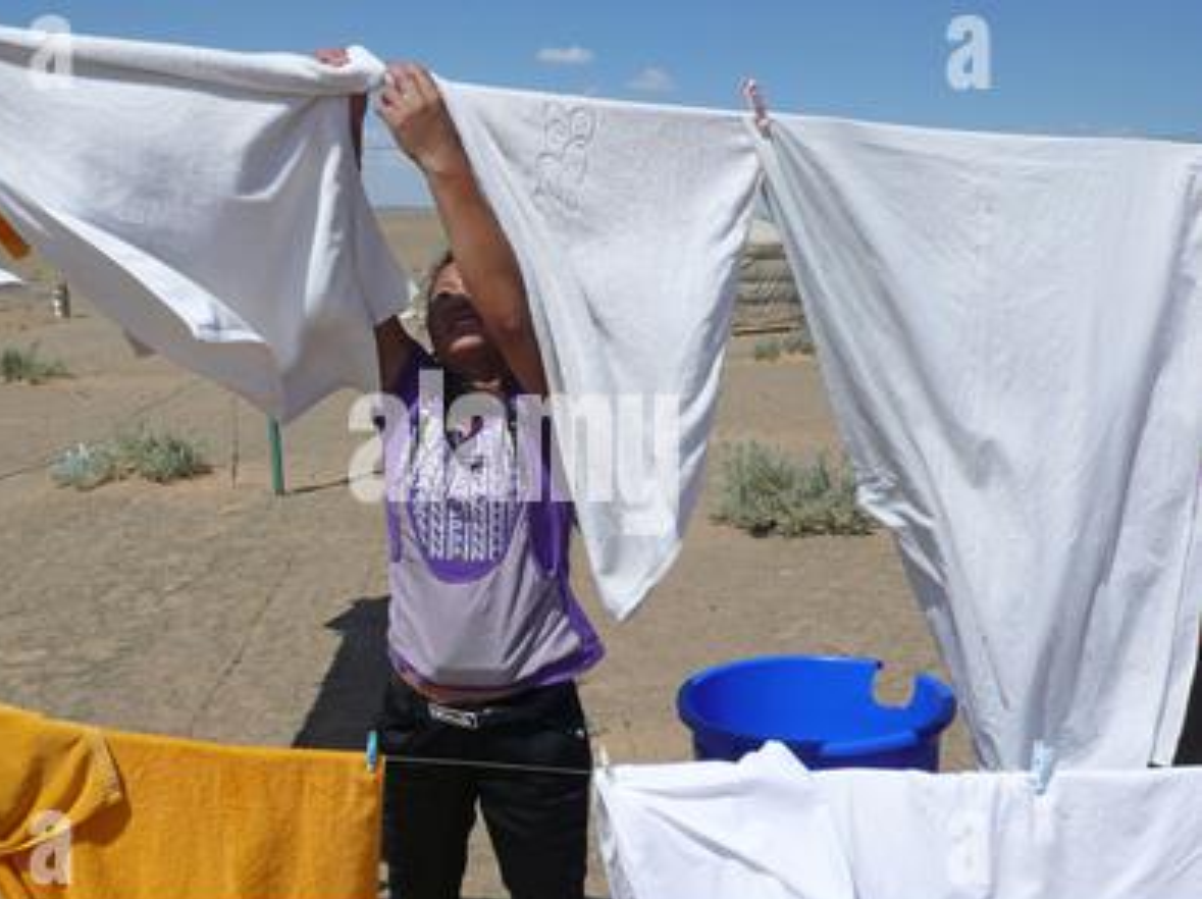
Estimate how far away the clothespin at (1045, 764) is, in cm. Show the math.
Edges: (1046, 743), (1038, 795)
Physical size ~ 8.5 cm
Apparent size = sqrt((1046 - 1038)**2 + (795 - 743)**2) = 53 px
Focal length ~ 1280 px
Distance = focal length * physical size / apparent size = 1280 * 8.5 / 53 = 205.3 cm
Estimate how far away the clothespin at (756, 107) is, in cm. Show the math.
Edges: (747, 78), (768, 136)
Physical size ~ 10.2 cm
Apparent size = sqrt((768 - 747)**2 + (136 - 78)**2) = 62 px
Distance = focal length * physical size / apparent size = 1280 * 10.2 / 62 = 210.6 cm
